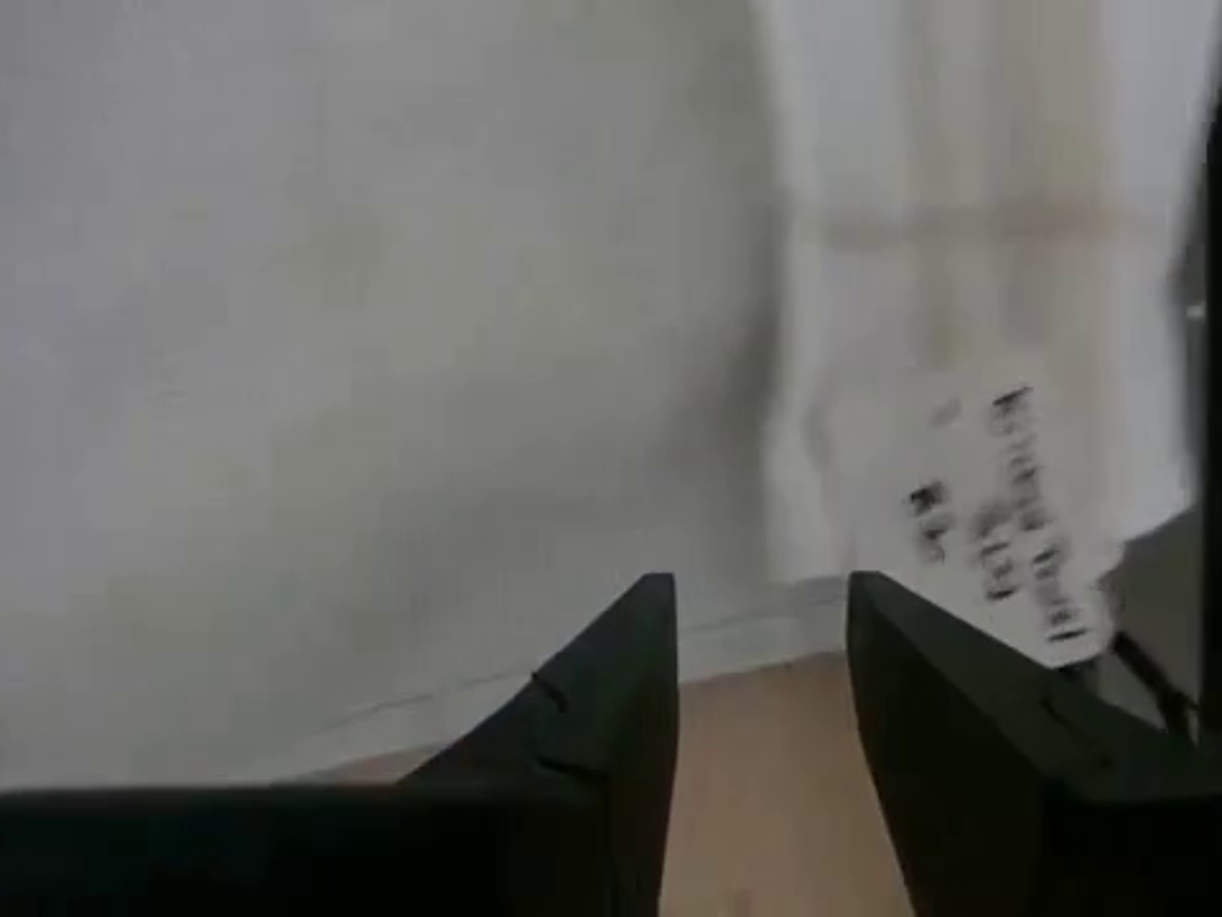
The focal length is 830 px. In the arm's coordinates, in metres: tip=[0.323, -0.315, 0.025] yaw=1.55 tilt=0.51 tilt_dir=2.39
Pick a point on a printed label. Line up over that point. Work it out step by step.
Printed label: at (1009, 523)
Going straight down, the gripper lands at: (671, 571)
Error right in the picture ≈ 0.062 m
Error up in the picture ≈ 0.007 m
Picture right, in the arm's axes = (cos(yaw), sin(yaw)) = (cos(1.55), sin(1.55)) = (0.021, 1.000)
Picture up, in the arm's axes = (-sin(yaw), cos(yaw)) = (-1.000, 0.021)
Move = error right × picture right + error up × picture up = 0.062 × (0.021, 1.000) + 0.007 × (-1.000, 0.021) = (-0.006, 0.062) m
Target = tip + move = (0.323, -0.315) + (-0.006, 0.062) = (0.317, -0.253) m
Length of the move = √((-0.006)² + 0.062²) = 0.062 m
Lined up already (within 0.02 m)? 0.062 ≥ 0.02, so no
